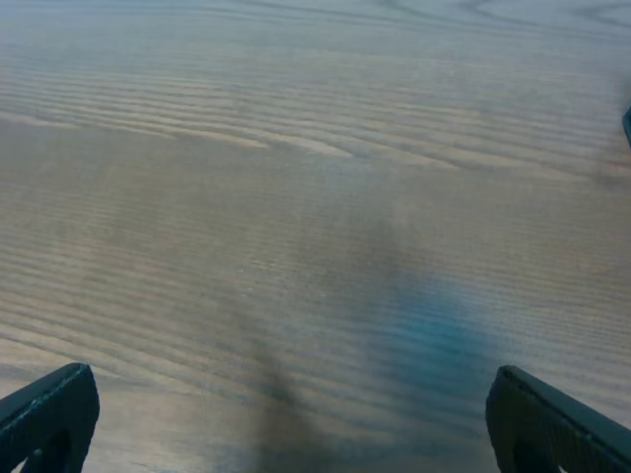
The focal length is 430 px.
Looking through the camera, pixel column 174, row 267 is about 24.7 cm away.
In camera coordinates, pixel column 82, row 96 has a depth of 35.3 cm.
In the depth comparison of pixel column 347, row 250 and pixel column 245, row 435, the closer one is pixel column 245, row 435.
